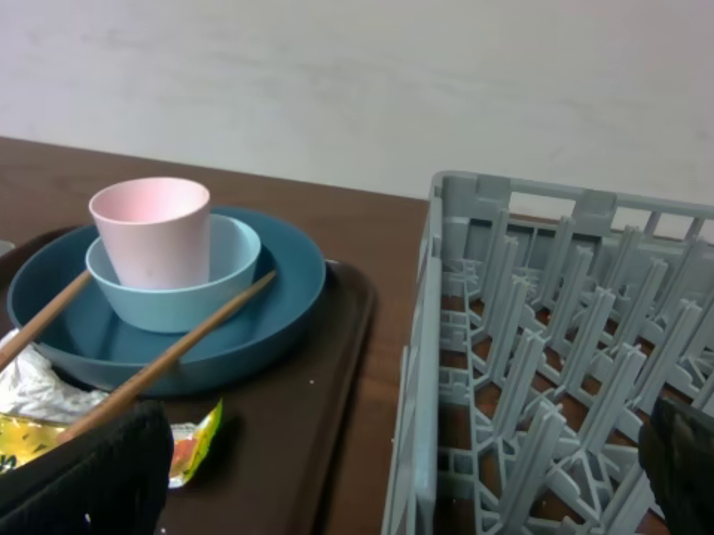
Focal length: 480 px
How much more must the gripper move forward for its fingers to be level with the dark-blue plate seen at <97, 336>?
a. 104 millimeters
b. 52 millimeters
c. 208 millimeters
c

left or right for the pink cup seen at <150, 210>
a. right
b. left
b

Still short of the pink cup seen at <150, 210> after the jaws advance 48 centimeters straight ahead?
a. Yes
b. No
b

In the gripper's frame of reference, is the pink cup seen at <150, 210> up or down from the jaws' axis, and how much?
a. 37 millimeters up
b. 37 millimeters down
b

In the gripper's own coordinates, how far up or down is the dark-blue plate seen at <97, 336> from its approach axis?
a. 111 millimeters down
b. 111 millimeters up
a

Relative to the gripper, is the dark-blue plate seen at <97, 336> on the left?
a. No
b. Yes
b

